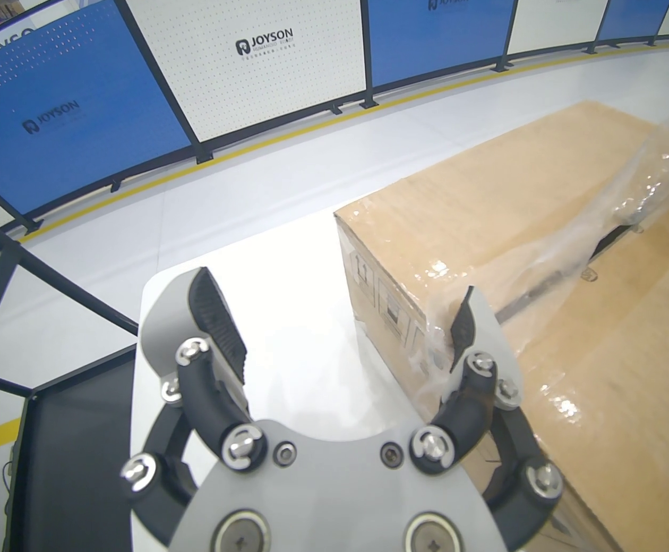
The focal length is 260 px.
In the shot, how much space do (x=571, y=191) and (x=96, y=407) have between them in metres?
0.851

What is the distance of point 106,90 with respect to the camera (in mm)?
1501

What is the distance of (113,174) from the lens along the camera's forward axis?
1.851m

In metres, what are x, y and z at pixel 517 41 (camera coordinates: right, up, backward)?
(1.775, 2.281, -2.199)

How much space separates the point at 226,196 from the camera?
5.456 feet

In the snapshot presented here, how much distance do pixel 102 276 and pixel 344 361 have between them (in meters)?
1.711

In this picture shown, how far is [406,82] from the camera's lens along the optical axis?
2.181 metres

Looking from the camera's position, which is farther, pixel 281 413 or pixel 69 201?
pixel 69 201

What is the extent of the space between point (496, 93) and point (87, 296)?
288.1cm

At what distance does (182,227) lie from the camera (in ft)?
5.049

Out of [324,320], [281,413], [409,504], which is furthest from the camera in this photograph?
[324,320]

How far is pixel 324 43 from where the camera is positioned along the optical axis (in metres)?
1.764

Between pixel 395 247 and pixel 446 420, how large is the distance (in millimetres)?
101

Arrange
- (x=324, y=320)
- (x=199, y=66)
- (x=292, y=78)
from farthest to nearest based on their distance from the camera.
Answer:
(x=292, y=78) → (x=199, y=66) → (x=324, y=320)

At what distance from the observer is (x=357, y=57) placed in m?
1.903

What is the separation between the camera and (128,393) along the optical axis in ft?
1.784

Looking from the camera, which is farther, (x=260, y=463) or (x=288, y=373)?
(x=288, y=373)

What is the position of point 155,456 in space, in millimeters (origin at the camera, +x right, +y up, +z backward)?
(-48, -48, -65)

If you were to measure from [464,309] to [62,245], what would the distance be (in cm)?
243.6

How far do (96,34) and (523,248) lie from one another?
2.337 m

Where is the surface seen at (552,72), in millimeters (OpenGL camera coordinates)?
(2127, 1996, -2205)

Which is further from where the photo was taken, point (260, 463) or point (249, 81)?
point (249, 81)

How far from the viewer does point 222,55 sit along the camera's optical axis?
1.612m
